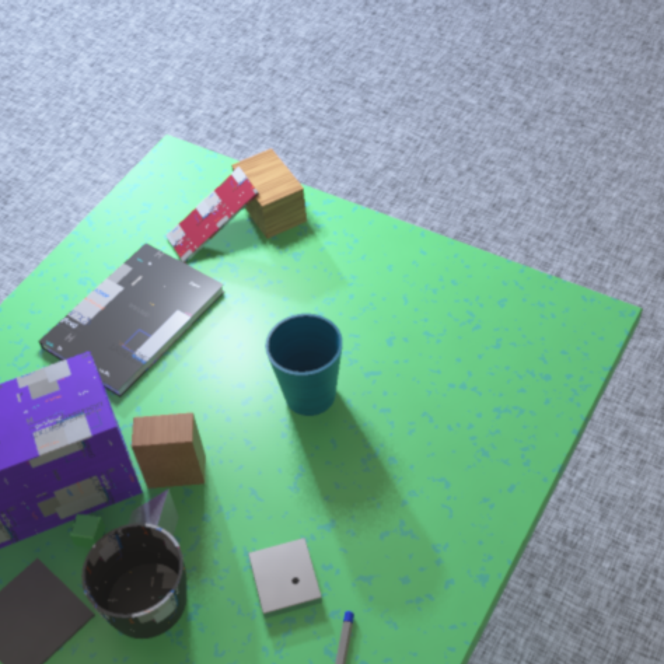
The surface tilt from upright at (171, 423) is 90 degrees.
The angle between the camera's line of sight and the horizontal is 51 degrees.
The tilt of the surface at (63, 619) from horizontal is 0 degrees.
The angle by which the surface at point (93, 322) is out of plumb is 90 degrees.
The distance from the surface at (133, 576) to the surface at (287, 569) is 5.8 in.
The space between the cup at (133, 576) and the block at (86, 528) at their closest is 1.3 in.
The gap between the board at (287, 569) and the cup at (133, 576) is 2.4 in.
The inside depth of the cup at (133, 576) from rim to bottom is 2.5 in.
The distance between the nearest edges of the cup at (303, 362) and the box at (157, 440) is 3.6 in.
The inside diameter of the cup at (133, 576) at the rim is 3.4 in.
